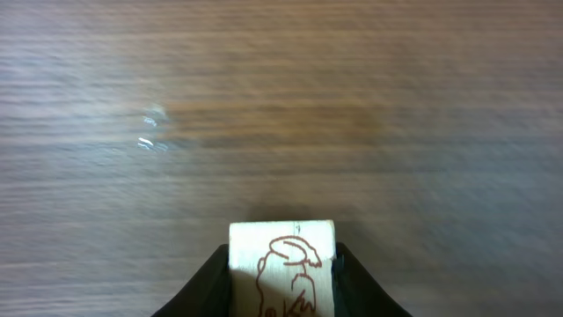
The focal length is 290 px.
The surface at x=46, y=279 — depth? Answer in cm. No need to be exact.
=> 11
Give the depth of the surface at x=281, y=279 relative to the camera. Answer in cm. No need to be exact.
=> 7
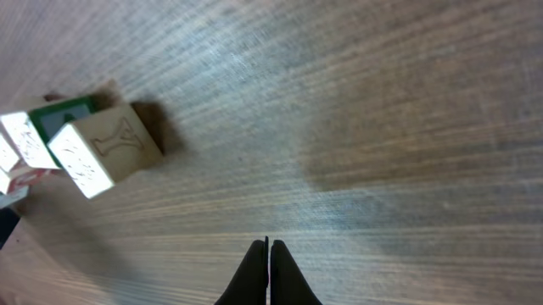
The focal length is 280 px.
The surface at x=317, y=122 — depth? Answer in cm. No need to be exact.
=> 9
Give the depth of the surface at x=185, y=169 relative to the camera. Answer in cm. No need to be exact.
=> 14
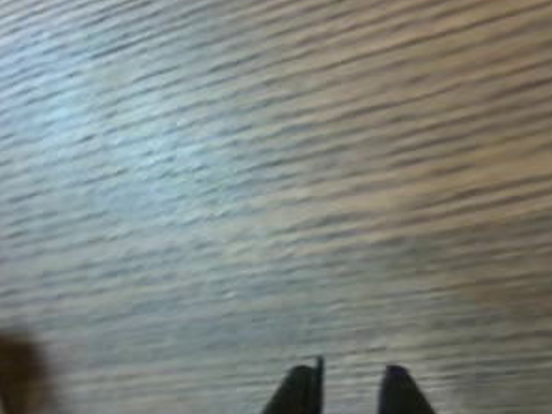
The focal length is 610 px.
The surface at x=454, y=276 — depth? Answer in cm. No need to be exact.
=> 11
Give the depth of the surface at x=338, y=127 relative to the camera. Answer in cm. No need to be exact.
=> 12
